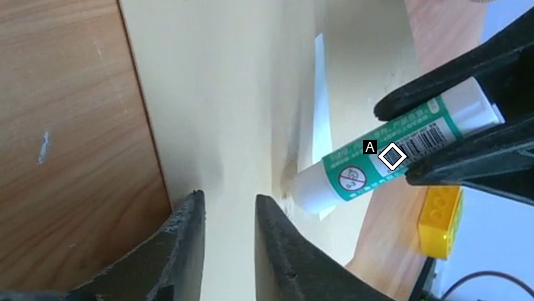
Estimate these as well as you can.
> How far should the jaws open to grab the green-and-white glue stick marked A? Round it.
roughly 2 cm
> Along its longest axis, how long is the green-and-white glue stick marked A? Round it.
roughly 7 cm
